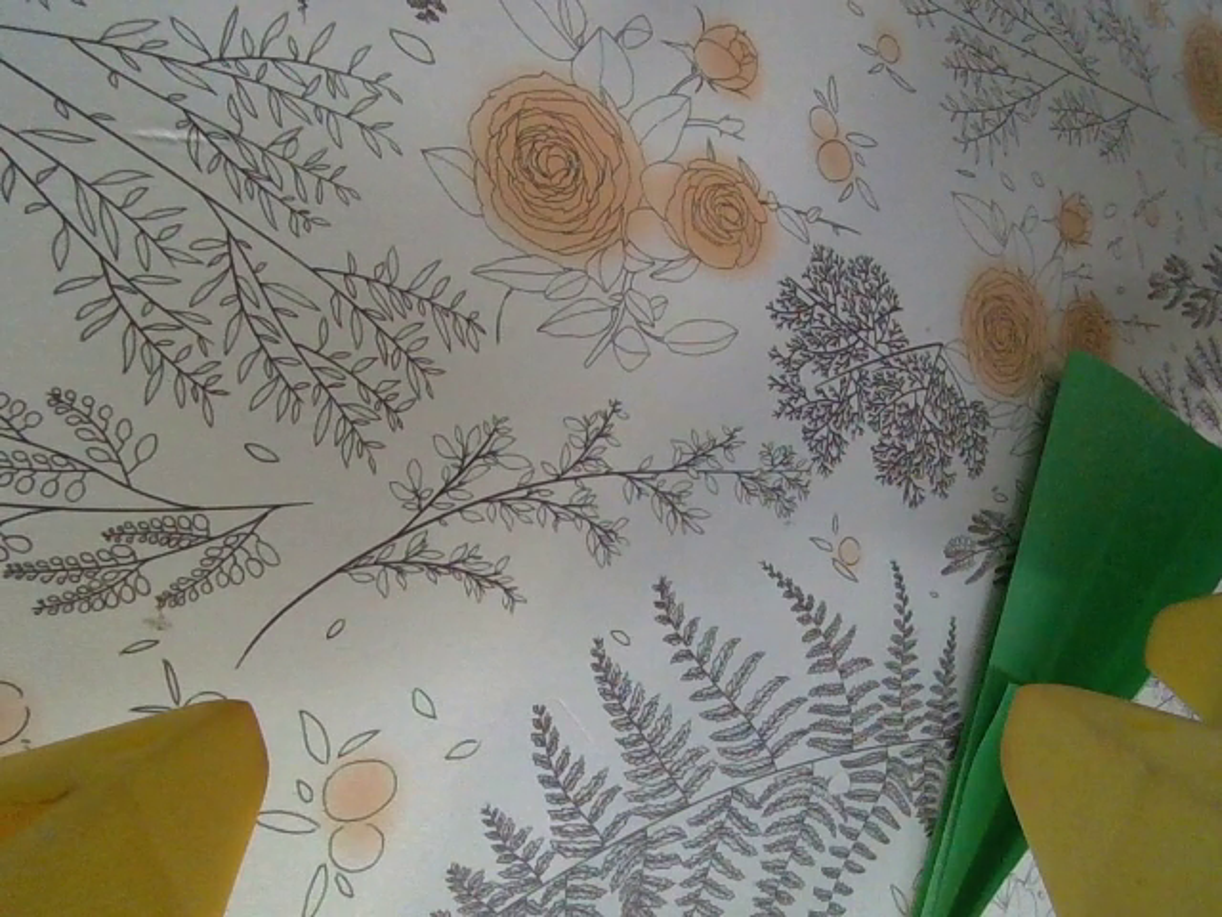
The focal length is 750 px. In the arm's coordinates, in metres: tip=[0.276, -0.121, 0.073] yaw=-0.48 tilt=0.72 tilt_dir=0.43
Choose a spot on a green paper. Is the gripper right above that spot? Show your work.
Green paper: pixel (1121, 533)
Going straight down, the gripper lands at: (486, 662)
Gap right in the image ≈ 0.204 m
Gap up in the image ≈ 0.022 m
Image right, in the arm's axes = (cos(yaw), sin(yaw)) = (cos(-0.48), sin(-0.48)) = (0.887, -0.462)
Image up, in the arm's axes = (-sin(yaw), cos(yaw)) = (0.462, 0.887)
Move = gap right * image right + gap up * image up = 0.204 * (0.887, -0.462) + 0.022 * (0.462, 0.887) = (0.191, -0.075) m
Target = tip + move = (0.276, -0.121) + (0.191, -0.075) = (0.467, -0.196) m
Distance to move = sqrt(0.191^2 + (-0.075)^2) = 0.205 m
Lined up (within 0.02 m)? 0.205 >= 0.02, so no
